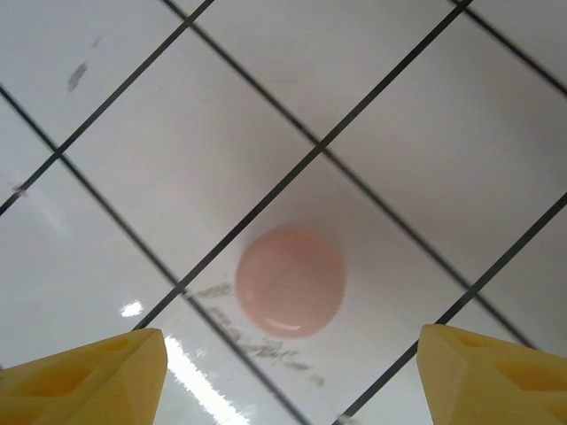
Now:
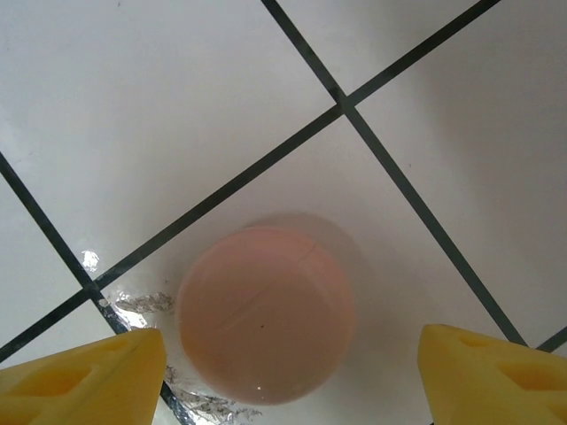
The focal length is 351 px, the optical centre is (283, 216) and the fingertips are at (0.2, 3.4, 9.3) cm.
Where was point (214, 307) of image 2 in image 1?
[258, 281]
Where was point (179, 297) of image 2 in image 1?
[234, 284]
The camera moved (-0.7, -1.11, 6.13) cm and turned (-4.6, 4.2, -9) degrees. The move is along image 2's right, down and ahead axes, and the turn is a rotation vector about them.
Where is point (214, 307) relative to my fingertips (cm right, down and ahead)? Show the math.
Match in image 1: (258, 281)
Lens distortion: small
With the camera's turn undone = (258, 281) rotated by (4.6, -4.2, 9) degrees = (225, 246)
Shift in y = 246 - 307 = -61 px
Pixels from centre = 246 - 216 = 30 px
Depth = (focal length * move down - pixels from centre * move ahead) / shift = (351 * (-1.11) - 30 * 6.13) / (-61) = (-389.61 - 183.9) / (-61) = -573.51 / (-61) = 9.4 cm
Right of the camera = (x - centre x) * depth / focal length = (214 - 283) * 9.4 / 351 = -1.8 cm
Down from the camera = (y - centre y) * depth / focal length = (307 - 216) * 9.4 / 351 = 2.4 cm
Offset = (right, down, depth) - fingertips = (-1.8, 2.4, 9.4) - (0.2, 3.4, 9.3) = (-2.0, -1.0, 0.1) cm
Would closing now pinch that exact spot? maybe
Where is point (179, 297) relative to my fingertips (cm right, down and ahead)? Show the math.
Match in image 1: (234, 284)
Lens distortion: small
With the camera's turn undone = (234, 284) rotated by (4.6, -4.2, 9) degrees = (200, 245)
Shift in y = 245 - 297 = -52 px
Pixels from centre = 245 - 216 = 29 px
Depth = (focal length * move down - pixels from centre * move ahead) / shift = (351 * (-1.11) - 29 * 6.13) / (-52) = (-389.61 - 177.77) / (-52) = -567.38 / (-52) = 10.9 cm
Right of the camera = (x - centre x) * depth / focal length = (179 - 283) * 10.9 / 351 = -3.2 cm
Down from the camera = (y - centre y) * depth / focal length = (297 - 216) * 10.9 / 351 = 2.5 cm
Offset = (right, down, depth) - fingertips = (-3.2, 2.5, 10.9) - (0.2, 3.4, 9.3) = (-3.4, -0.9, 1.6) cm
Would closing now pinch that exact spot? no
